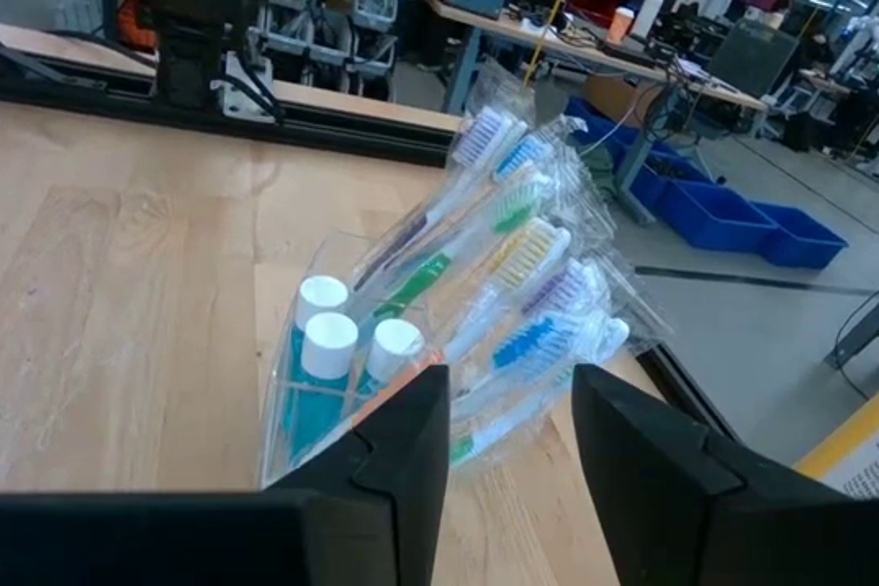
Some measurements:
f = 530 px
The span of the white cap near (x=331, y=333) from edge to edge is 22 mm.
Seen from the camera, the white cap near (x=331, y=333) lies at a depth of 225 mm.
